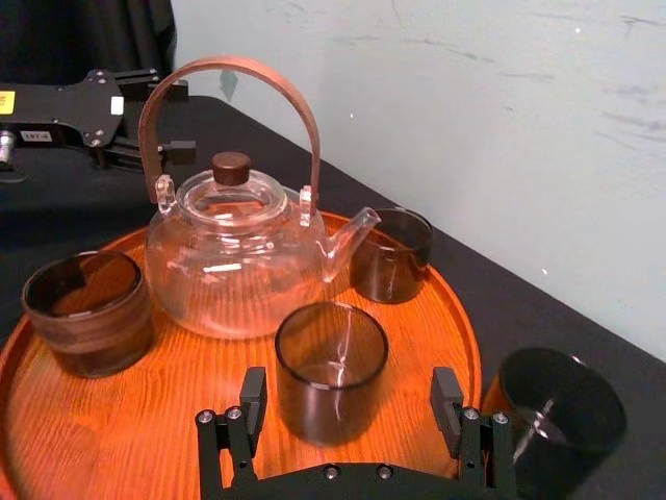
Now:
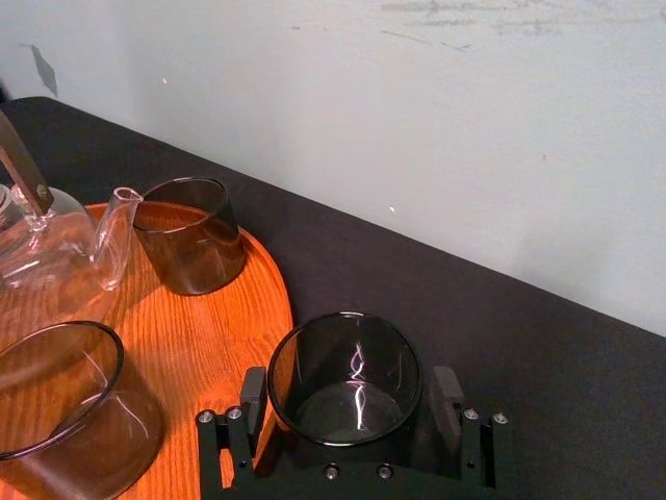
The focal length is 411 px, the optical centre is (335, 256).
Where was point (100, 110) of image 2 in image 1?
[270, 122]
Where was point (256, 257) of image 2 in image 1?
[432, 287]
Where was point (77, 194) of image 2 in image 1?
hidden
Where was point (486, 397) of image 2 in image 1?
[639, 450]
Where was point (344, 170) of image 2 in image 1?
[511, 229]
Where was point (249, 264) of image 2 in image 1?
[424, 290]
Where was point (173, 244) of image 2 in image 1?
[387, 259]
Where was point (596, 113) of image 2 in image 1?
out of view
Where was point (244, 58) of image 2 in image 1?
[446, 119]
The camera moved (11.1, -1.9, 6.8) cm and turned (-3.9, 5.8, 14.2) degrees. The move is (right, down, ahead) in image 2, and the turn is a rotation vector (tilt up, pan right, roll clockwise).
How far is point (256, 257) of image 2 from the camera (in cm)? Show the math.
Match in image 1: (432, 287)
Lens distortion: small
Without the rotation = (432, 287) rotated by (3.9, -5.8, -14.2) degrees = (390, 240)
Disparity in x = 390 - 256 = 134 px
Pixels from centre = 390 - 335 = 55 px
Depth = (focal length × move right - pixels from centre × move ahead) / disparity = (411 × 11.1 - 55 × 6.8) / 134 = (4562.1 - 374) / 134 = 4188.1 / 134 = 31.3 cm
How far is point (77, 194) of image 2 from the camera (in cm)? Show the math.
Match in image 1: hidden, so can't triangulate
Estimated depth ≈ 44.5 cm
